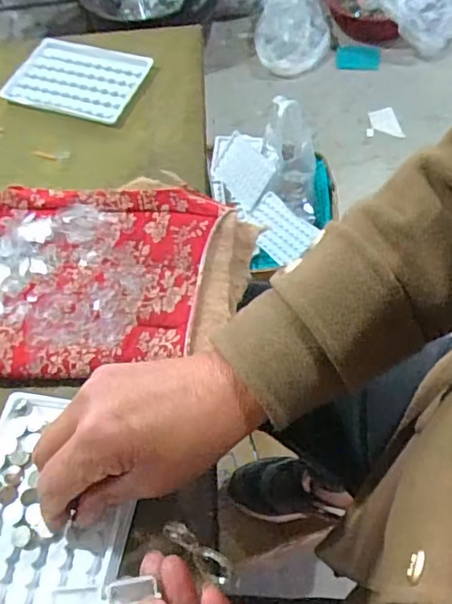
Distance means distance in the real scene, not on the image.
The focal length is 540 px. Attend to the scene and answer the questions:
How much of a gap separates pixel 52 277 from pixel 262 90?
131.0 cm

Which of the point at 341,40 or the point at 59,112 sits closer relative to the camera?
the point at 59,112

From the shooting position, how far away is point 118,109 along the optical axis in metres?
0.537

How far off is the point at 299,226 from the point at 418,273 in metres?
0.677

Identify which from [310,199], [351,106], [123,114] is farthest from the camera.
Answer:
[351,106]

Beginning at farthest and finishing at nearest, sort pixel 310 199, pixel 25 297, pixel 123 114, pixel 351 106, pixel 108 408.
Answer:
pixel 351 106 > pixel 310 199 > pixel 123 114 > pixel 25 297 > pixel 108 408

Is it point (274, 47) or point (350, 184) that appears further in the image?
point (274, 47)

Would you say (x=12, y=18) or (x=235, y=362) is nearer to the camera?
(x=235, y=362)

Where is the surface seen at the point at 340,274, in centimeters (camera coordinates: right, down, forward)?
(6.1, -1.4, 28.5)

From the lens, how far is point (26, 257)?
440mm

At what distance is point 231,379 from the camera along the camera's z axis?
28.5 centimetres

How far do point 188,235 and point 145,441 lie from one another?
204mm

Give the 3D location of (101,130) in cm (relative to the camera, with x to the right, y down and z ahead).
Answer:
(-11.5, -15.9, 52.7)

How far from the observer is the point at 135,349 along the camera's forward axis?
0.389m

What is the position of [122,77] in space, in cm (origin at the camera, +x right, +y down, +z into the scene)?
(-10.1, -22.0, 55.7)

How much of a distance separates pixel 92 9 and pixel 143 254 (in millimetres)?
1389

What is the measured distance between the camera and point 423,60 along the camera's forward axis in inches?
63.54

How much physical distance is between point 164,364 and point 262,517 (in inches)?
23.79

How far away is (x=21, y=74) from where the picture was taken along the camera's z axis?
0.571 m

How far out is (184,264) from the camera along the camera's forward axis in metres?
0.422

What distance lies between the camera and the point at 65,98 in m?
0.551

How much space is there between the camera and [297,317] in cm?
28.5

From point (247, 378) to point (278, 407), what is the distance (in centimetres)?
2.4
